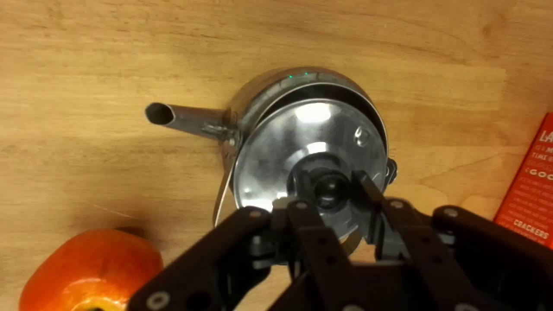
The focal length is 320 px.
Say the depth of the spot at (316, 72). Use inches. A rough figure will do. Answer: Approx. 7 inches
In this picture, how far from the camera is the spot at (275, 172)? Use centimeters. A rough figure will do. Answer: Approx. 18 centimeters
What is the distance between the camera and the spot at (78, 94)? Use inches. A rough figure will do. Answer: Approx. 9 inches
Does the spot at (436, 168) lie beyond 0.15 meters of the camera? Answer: Yep
